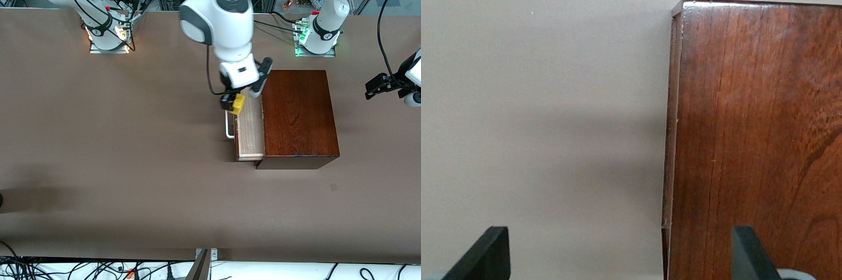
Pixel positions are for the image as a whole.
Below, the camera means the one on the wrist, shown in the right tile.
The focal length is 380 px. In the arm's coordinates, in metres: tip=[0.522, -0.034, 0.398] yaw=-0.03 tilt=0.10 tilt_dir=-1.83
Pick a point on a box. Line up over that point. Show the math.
Box: pixel (808, 147)
Going straight down, the gripper lands at: (644, 83)
Error right in the picture: about 0.161 m
Error up in the picture: about -0.029 m
Picture right, in the arm's axes = (cos(yaw), sin(yaw)) = (cos(-0.03), sin(-0.03)) = (1.000, -0.030)
Picture up, in the arm's axes = (-sin(yaw), cos(yaw)) = (0.030, 1.000)
Move = error right * picture right + error up * picture up = 0.161 * (1.000, -0.030) + (-0.029) * (0.030, 1.000) = (0.160, -0.034) m
Target = tip + move = (0.522, -0.034) + (0.160, -0.034) = (0.682, -0.068) m
Distance to move = sqrt(0.160^2 + (-0.034)^2) = 0.164 m
Lined up already (within 0.02 m)? 0.164 >= 0.02, so no
